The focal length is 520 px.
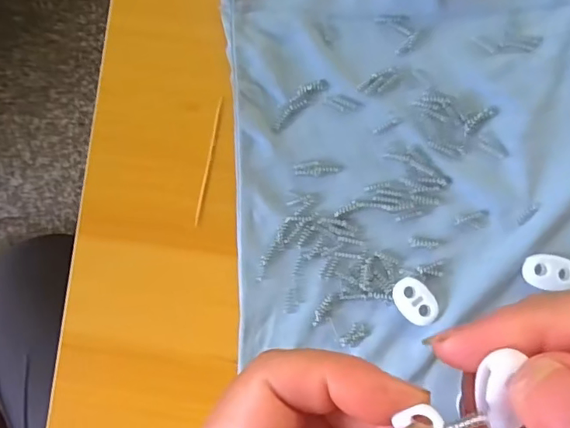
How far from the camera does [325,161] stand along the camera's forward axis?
245mm

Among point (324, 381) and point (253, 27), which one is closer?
point (324, 381)

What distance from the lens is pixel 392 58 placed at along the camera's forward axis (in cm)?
24.9

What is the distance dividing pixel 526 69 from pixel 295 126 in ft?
0.346

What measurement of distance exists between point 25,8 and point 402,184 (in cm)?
81.3

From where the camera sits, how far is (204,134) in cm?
25.1

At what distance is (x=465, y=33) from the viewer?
9.82 inches

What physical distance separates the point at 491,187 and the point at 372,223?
5.5cm

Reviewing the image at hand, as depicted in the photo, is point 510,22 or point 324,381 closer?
point 324,381

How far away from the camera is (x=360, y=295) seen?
9.28 inches

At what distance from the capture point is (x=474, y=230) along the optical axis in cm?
24.0

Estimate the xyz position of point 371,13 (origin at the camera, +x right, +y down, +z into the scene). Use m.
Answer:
(0.039, -0.092, 0.251)

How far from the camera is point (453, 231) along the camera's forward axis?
0.791 ft

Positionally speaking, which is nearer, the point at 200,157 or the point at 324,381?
the point at 324,381

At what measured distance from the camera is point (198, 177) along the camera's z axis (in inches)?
9.75

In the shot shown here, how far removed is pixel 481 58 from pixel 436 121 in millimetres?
35

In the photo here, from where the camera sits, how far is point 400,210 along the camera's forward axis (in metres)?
0.242

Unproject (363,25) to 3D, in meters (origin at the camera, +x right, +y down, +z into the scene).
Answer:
(0.036, -0.087, 0.251)

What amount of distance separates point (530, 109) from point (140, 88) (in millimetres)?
179

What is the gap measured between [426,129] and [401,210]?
0.038 metres

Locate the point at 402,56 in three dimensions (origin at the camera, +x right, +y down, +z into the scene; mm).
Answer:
(53, -72, 249)
